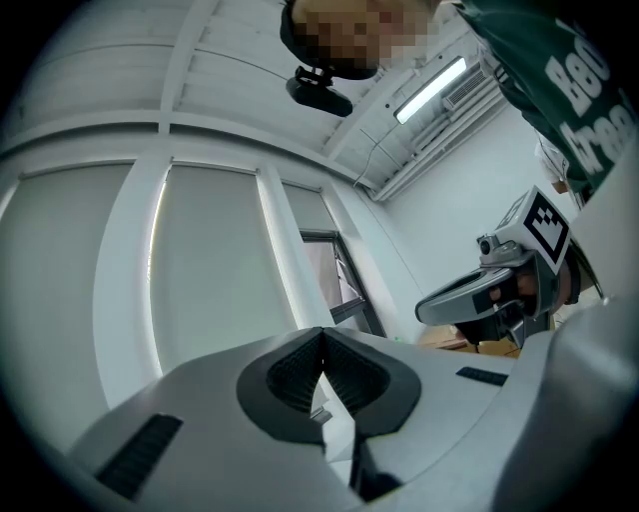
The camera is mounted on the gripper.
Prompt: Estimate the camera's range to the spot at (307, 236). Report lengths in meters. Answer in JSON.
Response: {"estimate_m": 1.39}

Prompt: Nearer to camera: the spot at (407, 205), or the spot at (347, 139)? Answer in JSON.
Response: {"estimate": "spot at (347, 139)"}

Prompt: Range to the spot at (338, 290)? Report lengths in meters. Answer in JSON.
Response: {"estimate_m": 1.59}

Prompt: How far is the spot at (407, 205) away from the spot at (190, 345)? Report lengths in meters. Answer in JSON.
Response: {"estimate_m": 3.10}

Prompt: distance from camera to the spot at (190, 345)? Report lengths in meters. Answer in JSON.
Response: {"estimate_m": 0.48}

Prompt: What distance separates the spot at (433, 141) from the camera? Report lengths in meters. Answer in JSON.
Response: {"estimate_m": 1.65}

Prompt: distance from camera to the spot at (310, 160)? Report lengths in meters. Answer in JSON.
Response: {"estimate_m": 1.67}

